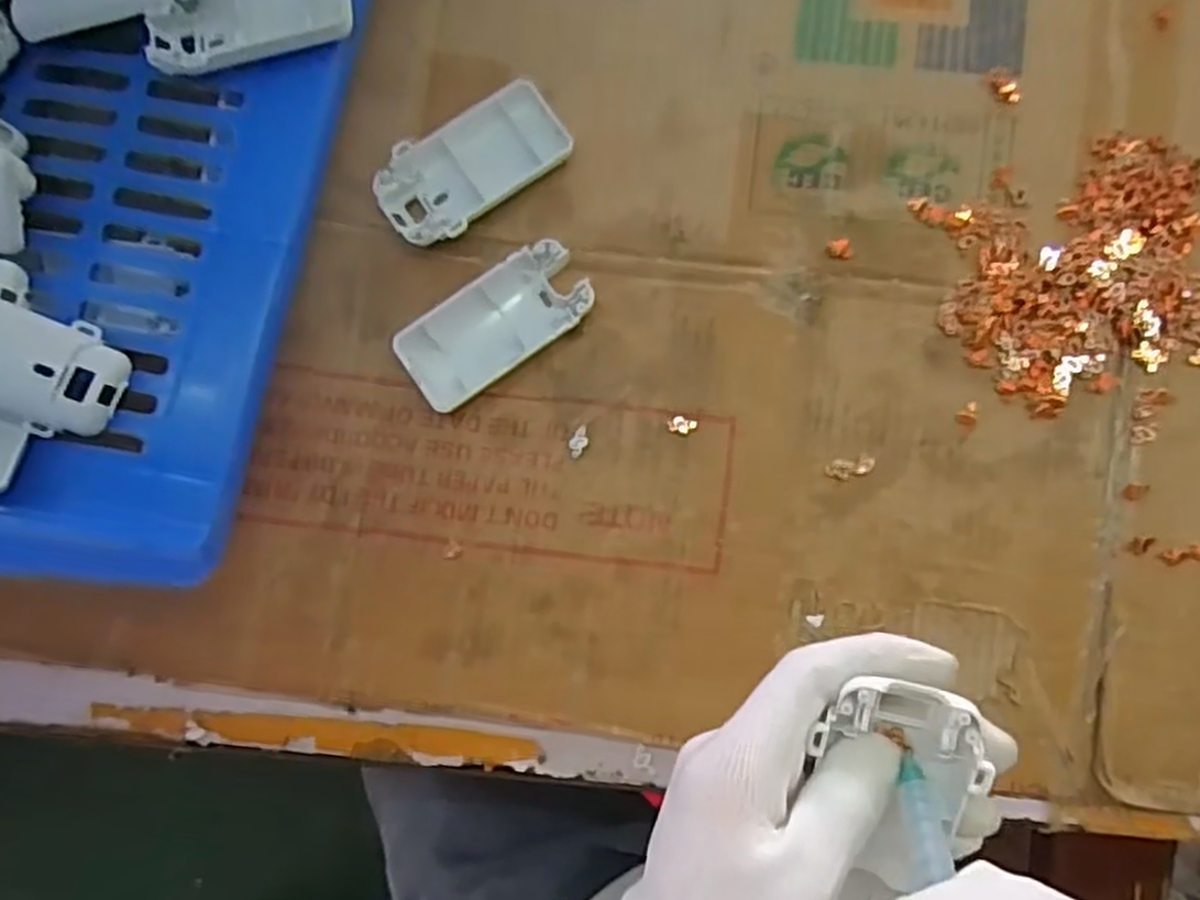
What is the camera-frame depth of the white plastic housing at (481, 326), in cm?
40.0
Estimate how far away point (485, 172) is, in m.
0.40
